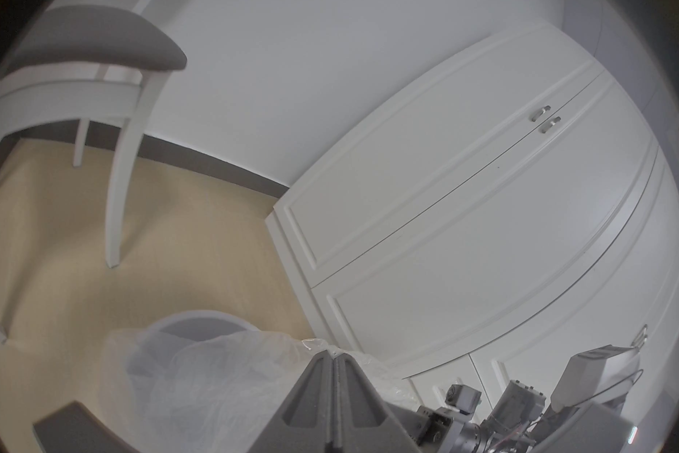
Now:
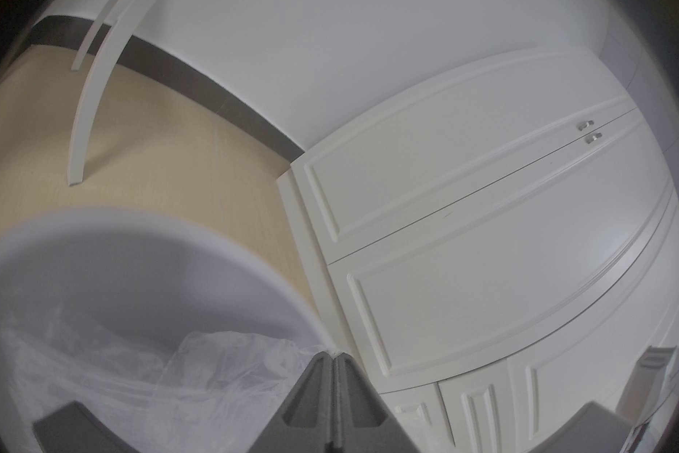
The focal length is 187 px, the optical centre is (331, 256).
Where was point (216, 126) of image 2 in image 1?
[207, 186]
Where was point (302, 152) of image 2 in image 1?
[286, 188]
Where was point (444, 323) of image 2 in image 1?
[407, 327]
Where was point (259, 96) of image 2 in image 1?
[236, 153]
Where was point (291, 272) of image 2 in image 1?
[284, 298]
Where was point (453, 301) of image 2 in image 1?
[411, 309]
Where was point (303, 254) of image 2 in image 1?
[293, 281]
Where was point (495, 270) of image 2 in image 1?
[446, 279]
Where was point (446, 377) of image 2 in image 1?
[417, 373]
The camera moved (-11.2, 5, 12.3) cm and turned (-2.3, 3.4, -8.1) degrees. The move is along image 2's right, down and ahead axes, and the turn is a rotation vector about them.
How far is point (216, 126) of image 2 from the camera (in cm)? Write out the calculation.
Same point in image 1: (207, 186)
Lens distortion: too large to triangulate
Depth by eye ≈ 47.6 cm
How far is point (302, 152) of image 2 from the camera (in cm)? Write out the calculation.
Same point in image 1: (286, 188)
Lens distortion: too large to triangulate
Depth by eye ≈ 84.2 cm
